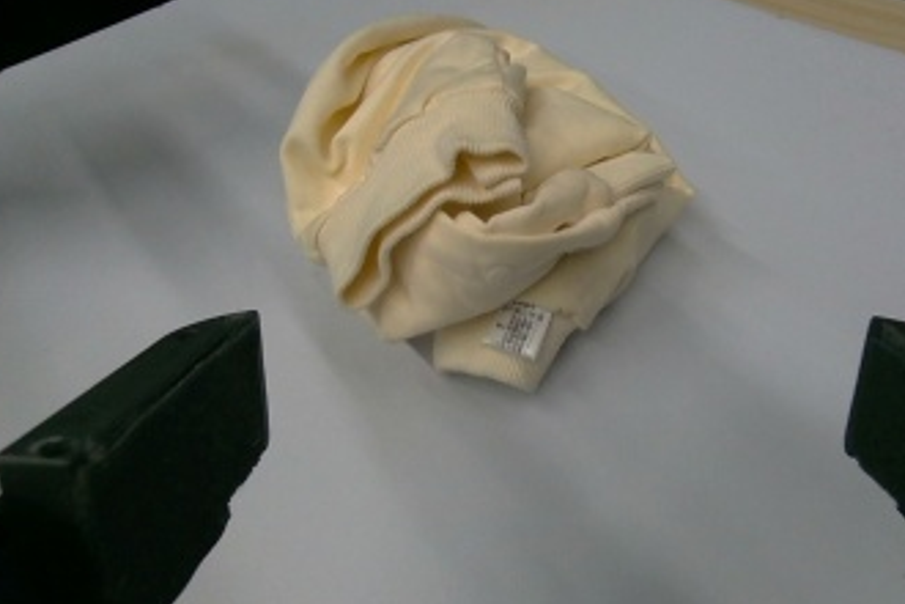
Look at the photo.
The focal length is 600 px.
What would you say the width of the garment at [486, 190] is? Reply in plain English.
The garment at [486, 190]: about 5.8 in.
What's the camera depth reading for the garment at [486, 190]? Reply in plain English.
Somewhere near 7.3 in.
